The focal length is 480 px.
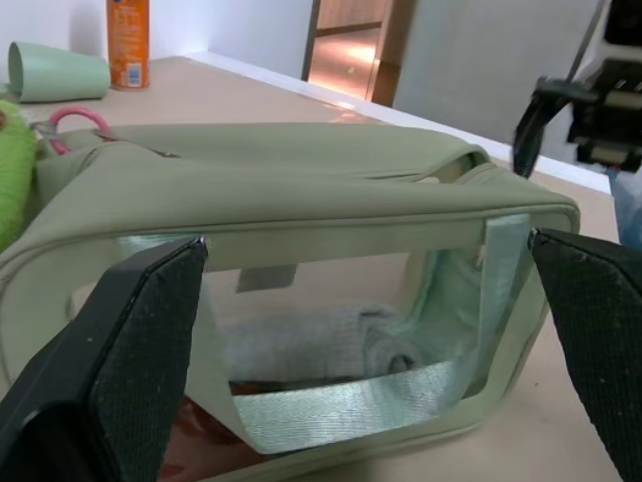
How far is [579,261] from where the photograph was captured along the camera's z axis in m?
0.084

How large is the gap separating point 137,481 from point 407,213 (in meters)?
0.131

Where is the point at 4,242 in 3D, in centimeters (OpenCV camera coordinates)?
(-10.6, 0.1, 16.2)

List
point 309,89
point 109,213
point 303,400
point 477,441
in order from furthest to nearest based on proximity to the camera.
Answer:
point 309,89
point 477,441
point 303,400
point 109,213

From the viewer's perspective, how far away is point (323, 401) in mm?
206

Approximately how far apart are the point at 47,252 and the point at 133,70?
609 mm

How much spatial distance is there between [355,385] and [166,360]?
14.7 cm

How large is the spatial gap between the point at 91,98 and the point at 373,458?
0.569 metres

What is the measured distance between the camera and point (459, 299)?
237 millimetres

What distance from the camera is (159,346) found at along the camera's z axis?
77mm

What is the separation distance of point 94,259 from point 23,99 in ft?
1.741

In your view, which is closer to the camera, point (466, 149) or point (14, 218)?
point (14, 218)

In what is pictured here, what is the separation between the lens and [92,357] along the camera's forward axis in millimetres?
62

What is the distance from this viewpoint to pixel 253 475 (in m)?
0.226

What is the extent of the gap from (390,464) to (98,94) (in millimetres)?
576

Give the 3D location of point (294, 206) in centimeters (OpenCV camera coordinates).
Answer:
(-0.8, -1.2, 15.8)

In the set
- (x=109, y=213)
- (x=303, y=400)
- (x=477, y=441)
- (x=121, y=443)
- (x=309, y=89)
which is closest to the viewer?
(x=121, y=443)

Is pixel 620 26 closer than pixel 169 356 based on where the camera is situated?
No

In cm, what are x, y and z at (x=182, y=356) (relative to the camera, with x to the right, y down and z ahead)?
(-2.5, 2.1, 8.9)

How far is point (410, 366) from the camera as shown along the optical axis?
0.801 ft

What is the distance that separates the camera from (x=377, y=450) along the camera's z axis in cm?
26.1

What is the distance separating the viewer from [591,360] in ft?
0.262

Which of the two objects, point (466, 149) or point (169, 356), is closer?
point (169, 356)
